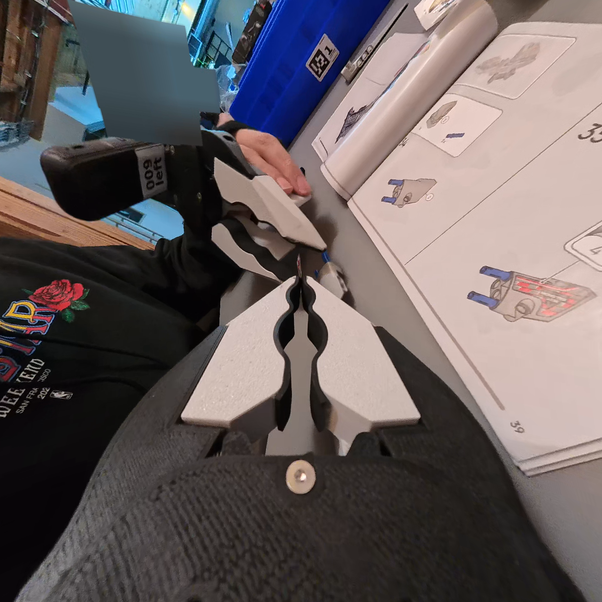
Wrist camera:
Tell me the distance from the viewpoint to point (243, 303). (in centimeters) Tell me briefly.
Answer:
From where the picture was taken, point (243, 303) is about 32.4 centimeters away.
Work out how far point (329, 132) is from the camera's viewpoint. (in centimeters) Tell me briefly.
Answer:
The z-distance from the camera to point (329, 132) is 31.0 centimeters.
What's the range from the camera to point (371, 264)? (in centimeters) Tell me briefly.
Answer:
Point (371, 264) sits 16.8 centimeters from the camera.
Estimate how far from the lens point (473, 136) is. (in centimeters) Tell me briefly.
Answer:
The estimated depth of point (473, 136) from the camera is 13.9 centimeters.
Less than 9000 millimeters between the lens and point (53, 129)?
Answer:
yes
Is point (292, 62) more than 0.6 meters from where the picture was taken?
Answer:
no
